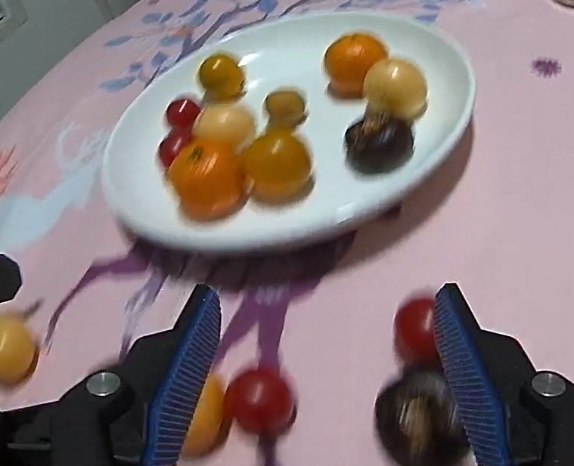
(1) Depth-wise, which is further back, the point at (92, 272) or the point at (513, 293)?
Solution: the point at (92, 272)
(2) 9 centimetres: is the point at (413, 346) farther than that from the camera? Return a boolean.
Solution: true
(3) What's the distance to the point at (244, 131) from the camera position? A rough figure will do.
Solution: 29 centimetres
